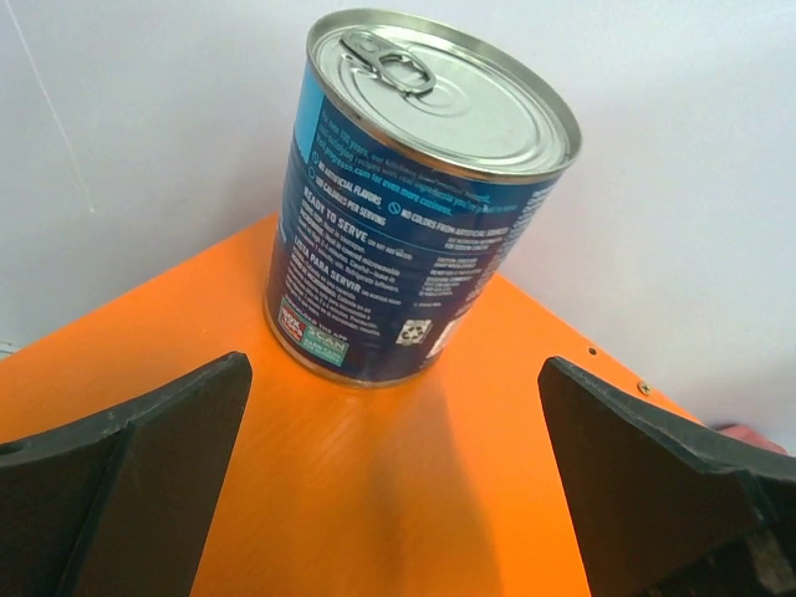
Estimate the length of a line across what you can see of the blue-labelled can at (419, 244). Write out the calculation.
Actual span ≈ 12.9 cm
Edge pixels: (398, 380), (453, 29)
Apparent span = √((453 - 398)² + (380 - 29)²) = 355 px
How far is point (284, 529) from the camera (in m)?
0.155
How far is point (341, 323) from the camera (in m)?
0.166
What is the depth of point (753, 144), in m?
0.298
